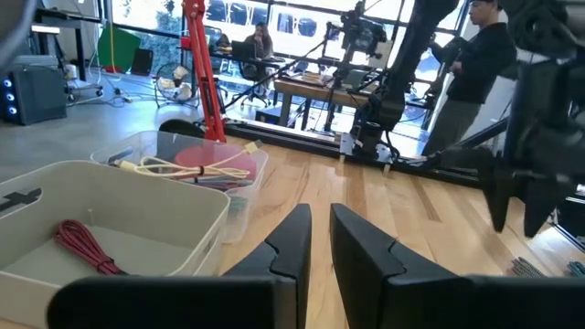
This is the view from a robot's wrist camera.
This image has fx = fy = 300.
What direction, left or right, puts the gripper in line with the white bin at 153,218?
Left
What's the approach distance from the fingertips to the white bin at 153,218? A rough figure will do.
About 19 cm
